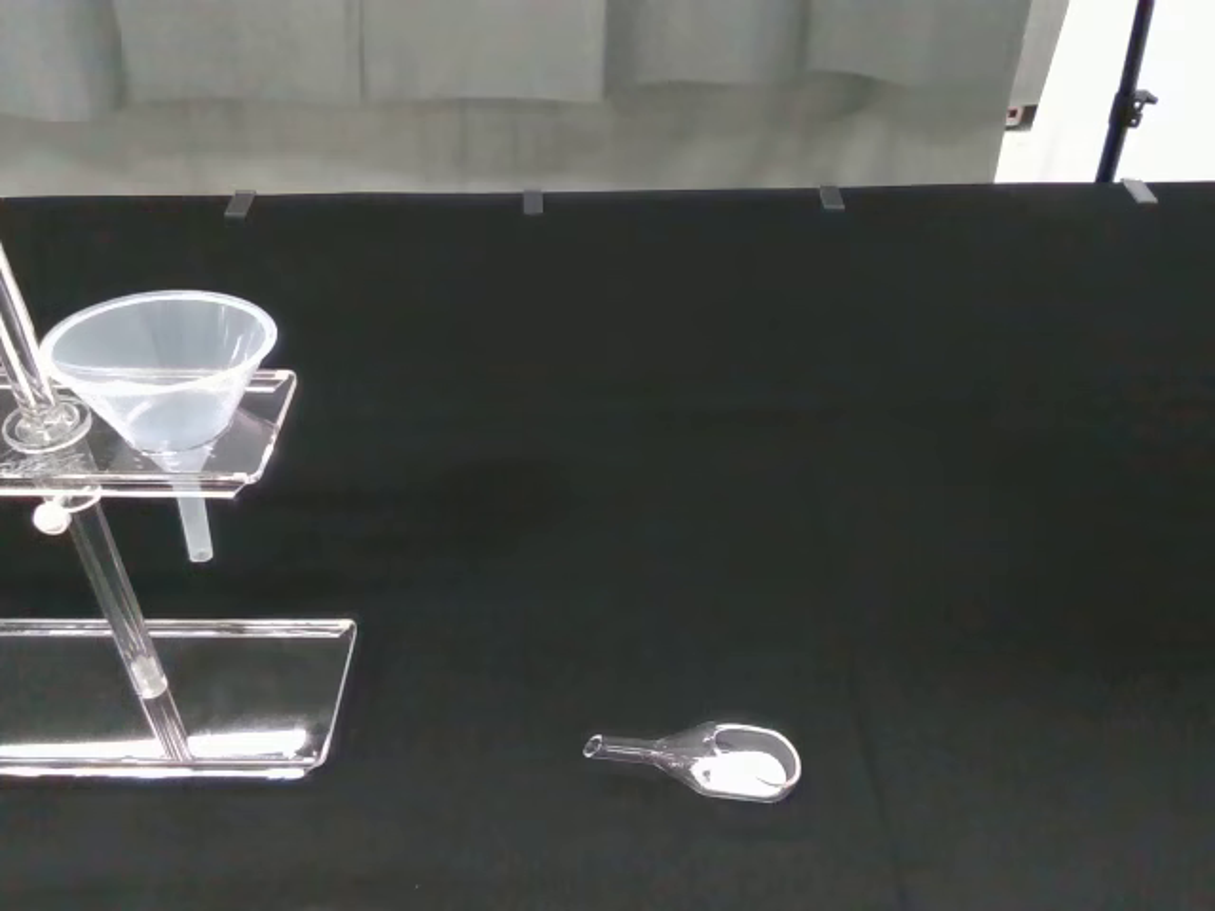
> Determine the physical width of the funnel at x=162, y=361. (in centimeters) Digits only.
7.7
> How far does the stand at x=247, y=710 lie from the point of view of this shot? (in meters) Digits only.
0.608
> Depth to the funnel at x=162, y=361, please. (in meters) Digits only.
0.498
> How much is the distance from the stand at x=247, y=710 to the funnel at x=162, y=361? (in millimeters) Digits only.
205
